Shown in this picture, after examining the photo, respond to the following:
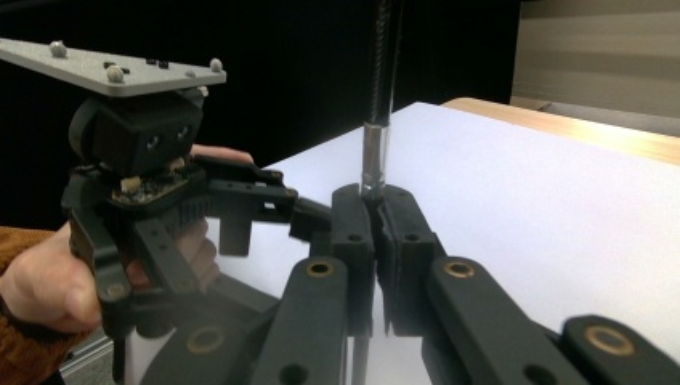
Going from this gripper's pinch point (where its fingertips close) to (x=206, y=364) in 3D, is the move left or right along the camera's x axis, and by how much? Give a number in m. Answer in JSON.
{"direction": "left", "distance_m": 0.027}

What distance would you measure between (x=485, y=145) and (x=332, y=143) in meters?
0.224

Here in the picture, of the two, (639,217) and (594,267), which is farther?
(639,217)

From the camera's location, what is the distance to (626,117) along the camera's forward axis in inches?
50.69

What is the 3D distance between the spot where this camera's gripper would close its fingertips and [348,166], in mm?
358

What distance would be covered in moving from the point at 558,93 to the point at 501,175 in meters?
1.382

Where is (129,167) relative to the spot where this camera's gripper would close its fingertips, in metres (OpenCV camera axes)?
(-0.105, -0.018, 0.046)

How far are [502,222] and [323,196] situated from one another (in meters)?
0.199

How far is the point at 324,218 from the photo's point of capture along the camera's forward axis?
0.625 ft

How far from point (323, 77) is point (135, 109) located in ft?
3.174

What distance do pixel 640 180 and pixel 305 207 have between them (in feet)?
1.056

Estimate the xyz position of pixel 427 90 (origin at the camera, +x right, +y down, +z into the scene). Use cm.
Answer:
(38.2, -43.9, 151.2)

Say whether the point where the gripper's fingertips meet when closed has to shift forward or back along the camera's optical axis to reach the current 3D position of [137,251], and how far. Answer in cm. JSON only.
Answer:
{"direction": "forward", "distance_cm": 3.7}

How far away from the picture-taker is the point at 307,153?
0.539 meters

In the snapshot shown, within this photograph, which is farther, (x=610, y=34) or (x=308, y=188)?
(x=610, y=34)

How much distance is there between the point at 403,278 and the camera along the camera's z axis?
3.04 inches

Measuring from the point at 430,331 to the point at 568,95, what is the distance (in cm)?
169.7

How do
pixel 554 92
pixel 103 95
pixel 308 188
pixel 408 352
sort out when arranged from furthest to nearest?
pixel 554 92 → pixel 308 188 → pixel 408 352 → pixel 103 95

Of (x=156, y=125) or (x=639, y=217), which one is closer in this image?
(x=156, y=125)

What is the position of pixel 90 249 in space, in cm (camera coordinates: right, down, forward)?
(-9.8, 2.3, 13.6)

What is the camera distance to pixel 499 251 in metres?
0.284

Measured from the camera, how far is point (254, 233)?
382 millimetres

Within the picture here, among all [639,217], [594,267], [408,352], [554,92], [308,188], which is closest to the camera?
[408,352]

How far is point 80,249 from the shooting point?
0.144 metres

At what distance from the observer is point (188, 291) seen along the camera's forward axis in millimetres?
126

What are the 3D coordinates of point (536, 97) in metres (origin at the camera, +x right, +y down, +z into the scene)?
(0.883, -0.424, 1.552)

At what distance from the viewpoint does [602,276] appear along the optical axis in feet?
0.795
